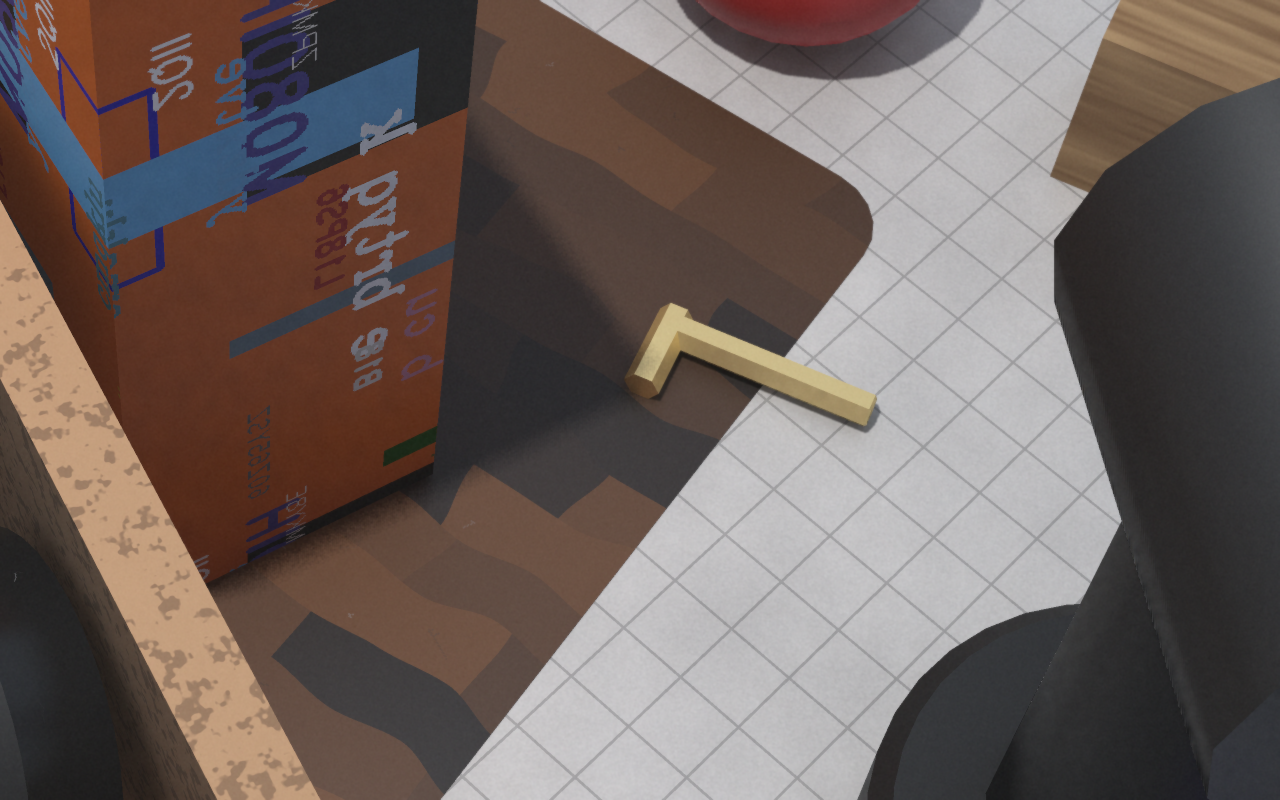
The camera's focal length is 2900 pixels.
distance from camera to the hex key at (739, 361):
59 cm
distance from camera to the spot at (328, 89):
45 cm
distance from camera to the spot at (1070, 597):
57 cm
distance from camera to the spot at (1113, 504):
59 cm
